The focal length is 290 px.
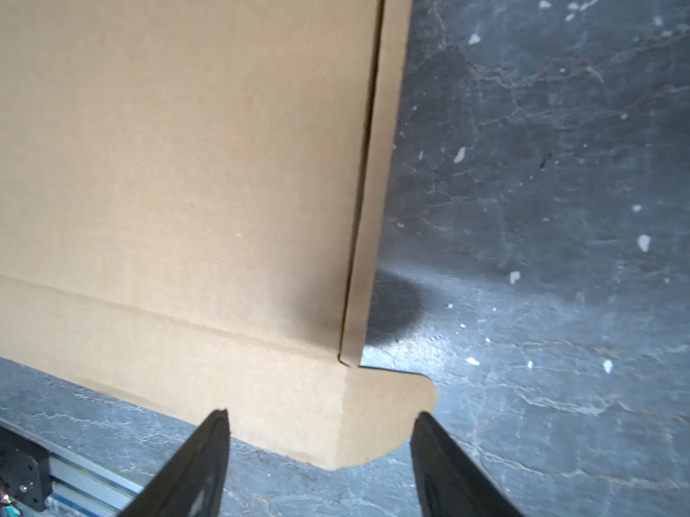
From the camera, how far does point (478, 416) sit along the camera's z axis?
0.169 meters

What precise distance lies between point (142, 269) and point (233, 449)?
0.501ft

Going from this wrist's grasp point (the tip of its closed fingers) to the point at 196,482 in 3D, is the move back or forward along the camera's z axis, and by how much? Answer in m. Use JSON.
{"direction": "back", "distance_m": 0.026}

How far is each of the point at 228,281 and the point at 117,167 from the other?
0.069 metres

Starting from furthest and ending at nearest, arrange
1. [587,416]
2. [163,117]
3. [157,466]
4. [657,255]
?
1. [157,466]
2. [587,416]
3. [657,255]
4. [163,117]

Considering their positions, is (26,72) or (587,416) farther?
(587,416)

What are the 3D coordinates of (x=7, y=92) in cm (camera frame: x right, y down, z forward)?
(-16.5, -7.6, 12.9)

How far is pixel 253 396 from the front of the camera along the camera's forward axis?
0.140 m

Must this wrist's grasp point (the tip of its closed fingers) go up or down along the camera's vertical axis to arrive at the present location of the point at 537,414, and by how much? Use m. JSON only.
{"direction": "down", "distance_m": 0.027}

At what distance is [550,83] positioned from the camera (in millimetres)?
130

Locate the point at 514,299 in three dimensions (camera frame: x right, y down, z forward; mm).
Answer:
(84, 19, 152)

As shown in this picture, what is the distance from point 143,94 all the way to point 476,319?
0.605 ft

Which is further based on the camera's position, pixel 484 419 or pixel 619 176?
pixel 484 419

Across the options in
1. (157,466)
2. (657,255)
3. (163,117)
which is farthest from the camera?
(157,466)

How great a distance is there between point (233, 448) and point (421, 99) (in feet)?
0.806

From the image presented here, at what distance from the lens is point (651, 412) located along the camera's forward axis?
15.1cm

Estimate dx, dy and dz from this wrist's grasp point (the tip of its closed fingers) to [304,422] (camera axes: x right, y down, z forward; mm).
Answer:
(-13, 23, 44)

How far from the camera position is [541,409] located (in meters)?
0.162

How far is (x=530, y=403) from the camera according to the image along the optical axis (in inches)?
6.38

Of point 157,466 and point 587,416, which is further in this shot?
point 157,466

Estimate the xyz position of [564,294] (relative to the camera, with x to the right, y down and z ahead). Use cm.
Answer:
(10.4, 1.6, 14.7)

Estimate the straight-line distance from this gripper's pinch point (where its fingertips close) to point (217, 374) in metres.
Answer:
0.072

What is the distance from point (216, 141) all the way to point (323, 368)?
0.337 ft

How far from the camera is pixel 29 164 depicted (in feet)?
0.440

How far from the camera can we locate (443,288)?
157 millimetres

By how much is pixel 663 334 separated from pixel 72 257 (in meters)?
0.285

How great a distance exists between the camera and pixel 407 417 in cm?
13.8
